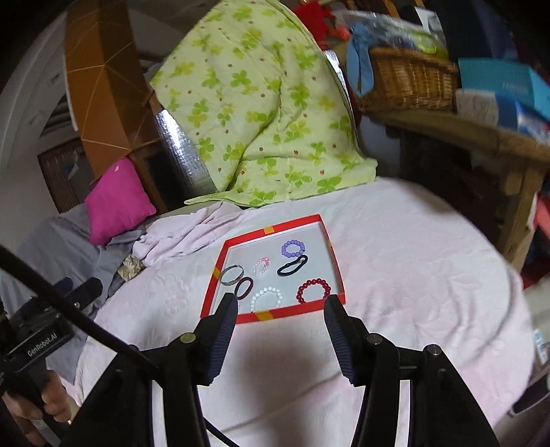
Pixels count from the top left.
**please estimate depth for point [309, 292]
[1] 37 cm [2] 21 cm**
[1]

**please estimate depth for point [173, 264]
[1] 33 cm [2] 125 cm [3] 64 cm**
[3]

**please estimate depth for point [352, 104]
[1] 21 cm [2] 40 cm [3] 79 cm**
[3]

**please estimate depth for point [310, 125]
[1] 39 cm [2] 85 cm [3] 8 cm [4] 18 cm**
[2]

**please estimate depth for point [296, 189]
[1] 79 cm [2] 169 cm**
[1]

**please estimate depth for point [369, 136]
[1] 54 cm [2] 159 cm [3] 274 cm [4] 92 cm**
[4]

